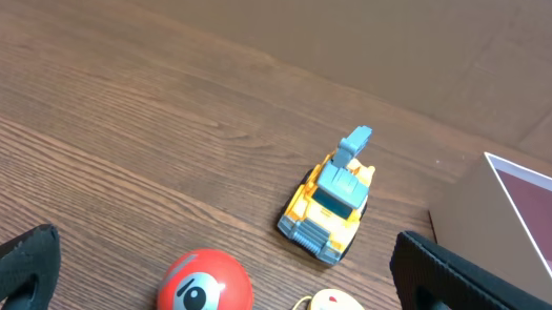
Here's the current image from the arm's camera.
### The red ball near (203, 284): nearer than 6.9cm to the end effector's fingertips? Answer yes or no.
no

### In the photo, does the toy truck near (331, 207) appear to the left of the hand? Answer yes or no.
no

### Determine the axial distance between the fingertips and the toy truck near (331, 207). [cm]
roughly 14.5cm

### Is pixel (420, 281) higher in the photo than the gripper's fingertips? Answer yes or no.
no

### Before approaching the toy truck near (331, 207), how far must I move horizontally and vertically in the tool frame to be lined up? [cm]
right 8.3cm, down 11.0cm

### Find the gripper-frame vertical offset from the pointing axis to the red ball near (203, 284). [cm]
down 9.4cm

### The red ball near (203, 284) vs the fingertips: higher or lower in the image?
lower

